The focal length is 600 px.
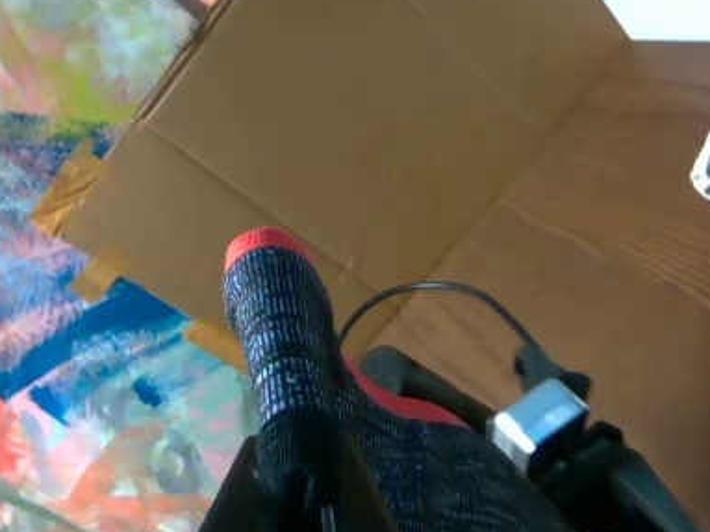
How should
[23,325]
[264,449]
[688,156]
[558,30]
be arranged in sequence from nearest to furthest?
[264,449] < [688,156] < [23,325] < [558,30]

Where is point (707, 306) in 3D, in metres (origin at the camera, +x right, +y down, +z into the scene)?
(0.383, 0.044, 0.690)

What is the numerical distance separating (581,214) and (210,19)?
60.7 cm

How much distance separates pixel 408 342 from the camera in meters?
1.04

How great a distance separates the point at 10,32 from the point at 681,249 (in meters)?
0.91

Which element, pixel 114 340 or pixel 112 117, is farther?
pixel 114 340

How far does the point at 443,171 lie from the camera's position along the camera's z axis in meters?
1.04

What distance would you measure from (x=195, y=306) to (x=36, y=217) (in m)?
0.28

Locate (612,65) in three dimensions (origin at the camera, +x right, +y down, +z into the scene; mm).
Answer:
(436, -342, 1058)

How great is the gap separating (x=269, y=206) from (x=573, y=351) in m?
0.49

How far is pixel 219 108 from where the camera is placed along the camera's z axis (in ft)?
2.90

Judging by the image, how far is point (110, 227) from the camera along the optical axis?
890mm

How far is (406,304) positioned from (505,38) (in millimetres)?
477

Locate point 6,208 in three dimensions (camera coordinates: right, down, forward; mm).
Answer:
(-516, -85, 846)

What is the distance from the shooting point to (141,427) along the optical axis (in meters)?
1.03

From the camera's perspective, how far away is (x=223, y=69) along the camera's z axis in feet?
2.84

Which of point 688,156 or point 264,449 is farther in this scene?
point 688,156

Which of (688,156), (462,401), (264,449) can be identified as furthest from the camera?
(688,156)

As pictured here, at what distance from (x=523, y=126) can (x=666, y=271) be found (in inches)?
15.94

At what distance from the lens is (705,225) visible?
0.75m

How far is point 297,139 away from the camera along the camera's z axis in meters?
0.94

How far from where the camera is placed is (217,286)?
98.2cm

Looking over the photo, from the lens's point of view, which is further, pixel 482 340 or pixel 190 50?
pixel 482 340
